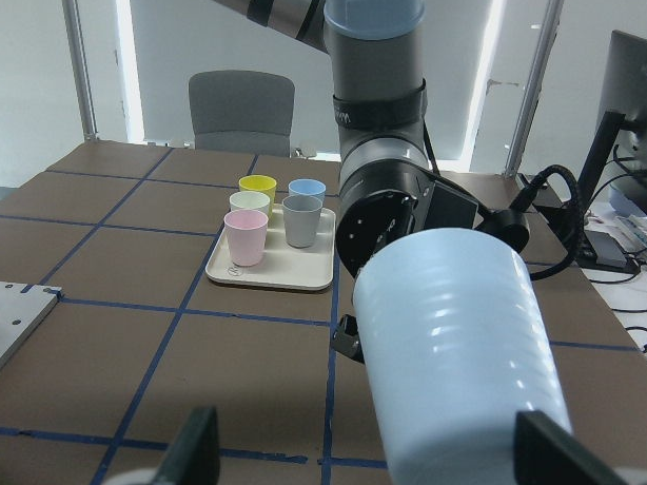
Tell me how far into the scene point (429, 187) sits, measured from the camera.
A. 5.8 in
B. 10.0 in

B

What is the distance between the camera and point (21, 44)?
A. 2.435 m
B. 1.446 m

A

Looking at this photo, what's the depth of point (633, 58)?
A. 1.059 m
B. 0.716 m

A

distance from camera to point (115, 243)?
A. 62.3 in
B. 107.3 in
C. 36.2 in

C

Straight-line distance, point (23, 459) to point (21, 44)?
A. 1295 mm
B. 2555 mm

B

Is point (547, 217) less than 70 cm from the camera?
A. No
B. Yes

A

